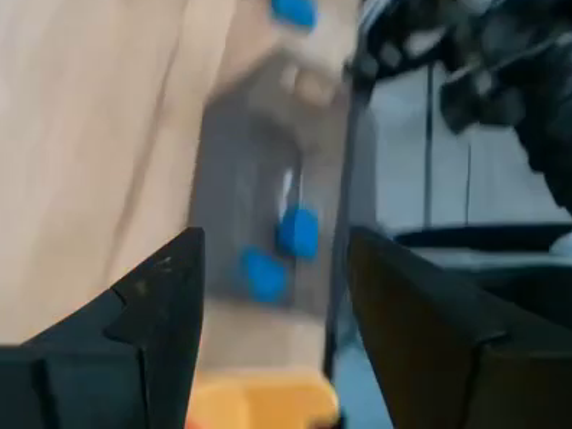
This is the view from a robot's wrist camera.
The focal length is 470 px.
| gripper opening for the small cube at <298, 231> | 3.7 cm |
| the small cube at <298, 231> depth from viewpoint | 40.3 cm |
